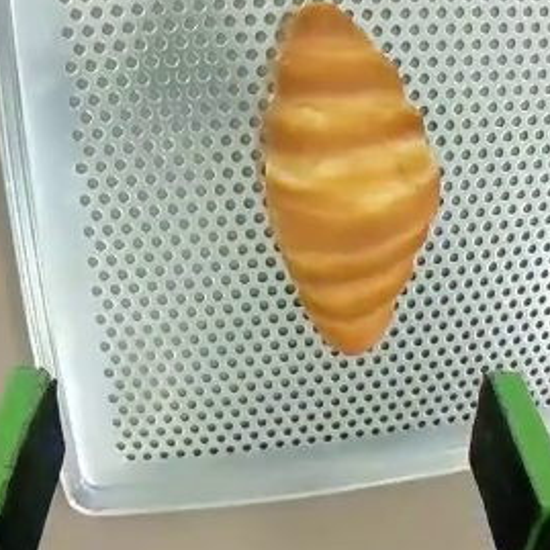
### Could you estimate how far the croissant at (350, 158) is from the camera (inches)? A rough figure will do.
10 in

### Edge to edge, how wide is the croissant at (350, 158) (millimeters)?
66 mm

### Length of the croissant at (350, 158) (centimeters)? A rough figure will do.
12 cm

